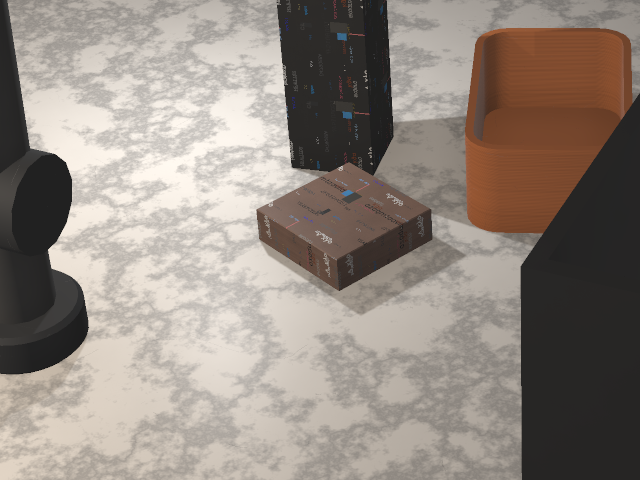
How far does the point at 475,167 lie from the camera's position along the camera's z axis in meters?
1.478

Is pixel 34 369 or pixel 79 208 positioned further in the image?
pixel 79 208

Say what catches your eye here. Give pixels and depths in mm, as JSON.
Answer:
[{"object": "bin", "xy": [539, 109], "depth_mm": 1653}]

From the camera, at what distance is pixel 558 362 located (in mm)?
1114

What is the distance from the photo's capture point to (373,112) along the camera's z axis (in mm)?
1560

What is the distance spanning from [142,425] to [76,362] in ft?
0.319

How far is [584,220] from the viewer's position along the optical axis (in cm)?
114.2

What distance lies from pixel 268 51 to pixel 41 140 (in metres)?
0.251

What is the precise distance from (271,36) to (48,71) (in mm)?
222

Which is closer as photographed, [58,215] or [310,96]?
[58,215]

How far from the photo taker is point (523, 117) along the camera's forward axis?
5.391ft

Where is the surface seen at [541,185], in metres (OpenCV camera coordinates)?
(0.179, -0.044, 1.470)

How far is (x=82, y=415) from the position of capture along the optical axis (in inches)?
52.93

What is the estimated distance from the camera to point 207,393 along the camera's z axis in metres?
1.356

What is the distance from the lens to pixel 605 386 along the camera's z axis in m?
1.107

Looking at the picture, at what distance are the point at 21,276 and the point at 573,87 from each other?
55.5 centimetres

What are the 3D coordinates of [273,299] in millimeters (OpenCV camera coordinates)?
(-37, 47, 1447)

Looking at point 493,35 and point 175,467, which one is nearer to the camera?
point 175,467
